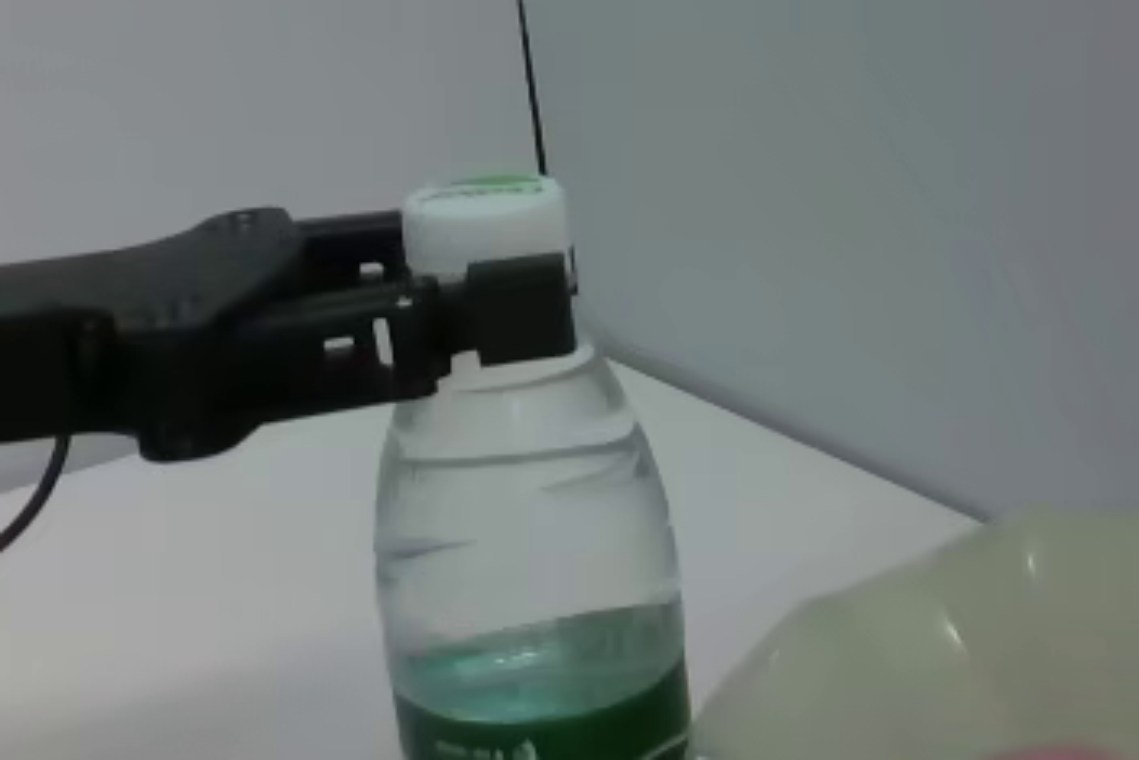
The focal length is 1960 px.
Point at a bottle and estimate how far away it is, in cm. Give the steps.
Location: (530, 680)
Edges: (389, 677), (683, 645)
Apparent span = √((683 − 389)² + (677 − 645)²) = 296 px
Actual span ≈ 5.7 cm
Distance from the camera = focal length × actual span ÷ apparent span = 1960 × 5.7 ÷ 296 = 37.7 cm
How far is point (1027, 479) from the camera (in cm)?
60.4
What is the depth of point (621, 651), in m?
0.37
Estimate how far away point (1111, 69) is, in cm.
53.3
